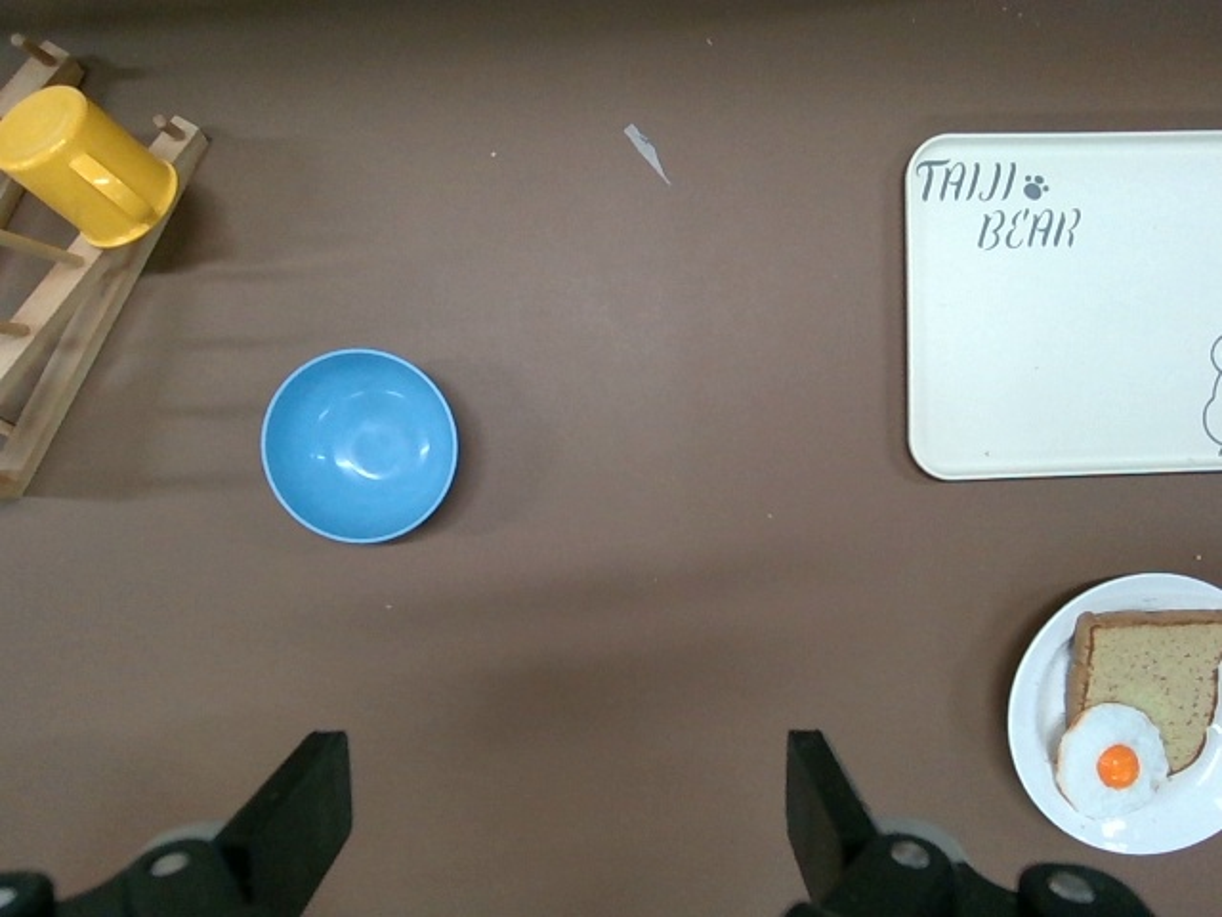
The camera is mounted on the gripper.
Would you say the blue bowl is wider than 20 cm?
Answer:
no
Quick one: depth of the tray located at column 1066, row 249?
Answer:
approximately 57.1 cm
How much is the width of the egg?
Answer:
approximately 8.5 cm
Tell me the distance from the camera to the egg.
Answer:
approximately 55.5 cm
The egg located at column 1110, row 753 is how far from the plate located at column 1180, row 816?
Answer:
approximately 8.7 cm
